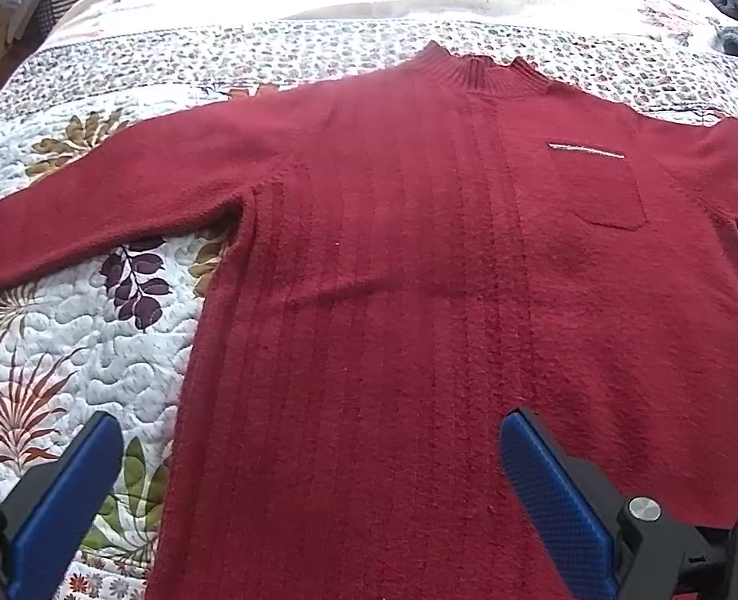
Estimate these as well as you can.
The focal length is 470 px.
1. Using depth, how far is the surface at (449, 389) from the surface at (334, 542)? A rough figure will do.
~5 inches
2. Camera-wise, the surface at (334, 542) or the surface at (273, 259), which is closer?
The nearer one is the surface at (334, 542).
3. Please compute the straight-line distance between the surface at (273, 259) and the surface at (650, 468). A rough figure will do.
It comes to 12 inches.
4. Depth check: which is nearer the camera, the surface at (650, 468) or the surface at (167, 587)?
Looks like the surface at (167, 587).
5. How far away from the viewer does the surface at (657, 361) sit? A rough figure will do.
12 inches, roughly.
